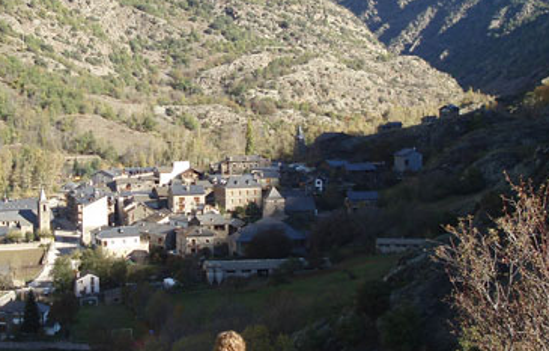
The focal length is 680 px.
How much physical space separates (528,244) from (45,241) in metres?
59.0

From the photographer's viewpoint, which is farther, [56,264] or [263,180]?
[263,180]

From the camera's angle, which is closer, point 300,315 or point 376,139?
point 300,315

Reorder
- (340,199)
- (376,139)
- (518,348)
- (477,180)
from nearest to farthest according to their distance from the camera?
(518,348), (477,180), (340,199), (376,139)

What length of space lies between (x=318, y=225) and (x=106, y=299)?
15072 mm

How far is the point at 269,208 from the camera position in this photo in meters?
56.1

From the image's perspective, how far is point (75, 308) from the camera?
39.2 m

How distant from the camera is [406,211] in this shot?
144ft

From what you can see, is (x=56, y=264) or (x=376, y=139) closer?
(x=56, y=264)

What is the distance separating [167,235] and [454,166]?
75.1 feet

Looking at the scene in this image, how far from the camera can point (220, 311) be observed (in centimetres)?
3268

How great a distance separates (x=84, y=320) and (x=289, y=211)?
2142 cm

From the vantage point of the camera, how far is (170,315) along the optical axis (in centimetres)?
3425

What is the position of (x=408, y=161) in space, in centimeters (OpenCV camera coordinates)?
(1226, -115, 6519)

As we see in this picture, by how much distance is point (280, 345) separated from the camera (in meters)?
21.5

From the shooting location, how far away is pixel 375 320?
21.6 m

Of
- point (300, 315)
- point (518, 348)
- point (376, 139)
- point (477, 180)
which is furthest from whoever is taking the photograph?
point (376, 139)

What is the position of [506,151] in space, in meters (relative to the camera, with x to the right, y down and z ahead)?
(15.82, -1.55, 49.24)

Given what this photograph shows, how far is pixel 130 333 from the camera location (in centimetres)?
3363

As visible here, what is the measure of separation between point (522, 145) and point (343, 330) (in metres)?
33.0

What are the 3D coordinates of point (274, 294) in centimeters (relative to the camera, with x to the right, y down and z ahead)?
(-1, 594, 3398)

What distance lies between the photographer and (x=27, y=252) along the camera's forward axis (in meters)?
58.3

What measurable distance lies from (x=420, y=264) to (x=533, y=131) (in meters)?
35.5
